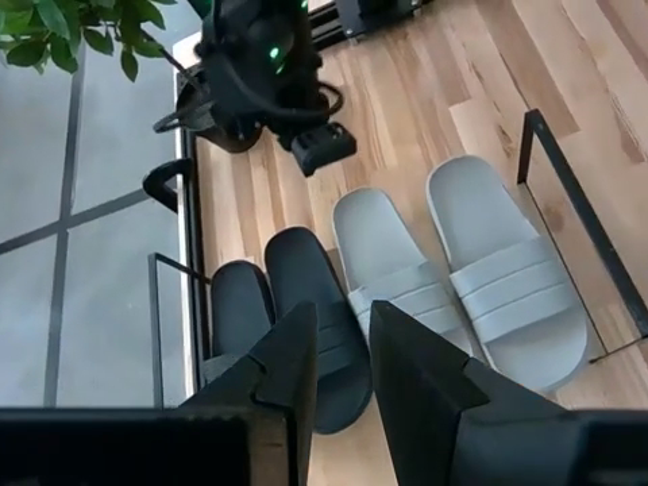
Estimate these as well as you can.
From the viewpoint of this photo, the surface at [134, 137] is 89 inches away.
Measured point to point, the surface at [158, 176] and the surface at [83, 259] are 64 inches apart.
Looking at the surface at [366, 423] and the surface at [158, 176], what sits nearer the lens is the surface at [366, 423].
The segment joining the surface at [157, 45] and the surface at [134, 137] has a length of 76 inches.
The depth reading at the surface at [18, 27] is 16 inches.
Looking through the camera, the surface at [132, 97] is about 94 inches away.
